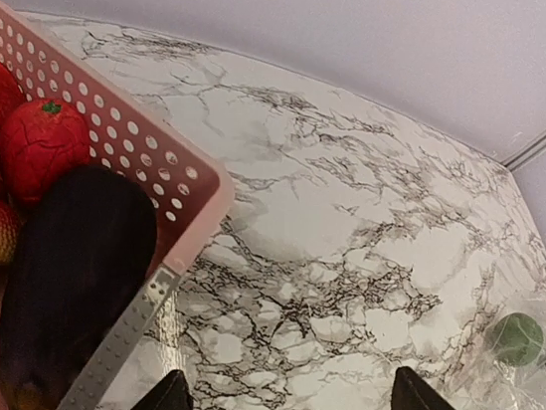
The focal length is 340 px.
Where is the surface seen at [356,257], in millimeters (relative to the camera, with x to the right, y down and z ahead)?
(79, 50, 310)

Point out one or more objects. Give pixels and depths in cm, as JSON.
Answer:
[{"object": "dark eggplant", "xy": [77, 266], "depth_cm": 13.1}]

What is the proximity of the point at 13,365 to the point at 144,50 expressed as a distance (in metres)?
0.323

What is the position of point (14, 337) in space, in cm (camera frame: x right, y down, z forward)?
(-11.3, 5.6, 10.8)

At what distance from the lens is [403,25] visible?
40.7 cm

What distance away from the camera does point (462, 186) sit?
51.6cm

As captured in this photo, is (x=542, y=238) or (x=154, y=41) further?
(x=542, y=238)

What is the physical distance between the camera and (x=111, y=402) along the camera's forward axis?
0.159 metres

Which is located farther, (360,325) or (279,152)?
(279,152)

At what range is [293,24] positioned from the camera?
0.394m

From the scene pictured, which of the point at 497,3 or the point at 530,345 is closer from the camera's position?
the point at 530,345

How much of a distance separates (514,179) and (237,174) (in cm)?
84.3

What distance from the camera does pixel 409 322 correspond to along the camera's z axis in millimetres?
297

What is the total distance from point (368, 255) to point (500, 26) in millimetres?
445

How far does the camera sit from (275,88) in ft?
1.284

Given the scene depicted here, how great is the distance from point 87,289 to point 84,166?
7.1cm

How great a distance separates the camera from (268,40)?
41.1 cm

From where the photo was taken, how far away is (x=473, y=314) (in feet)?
1.163
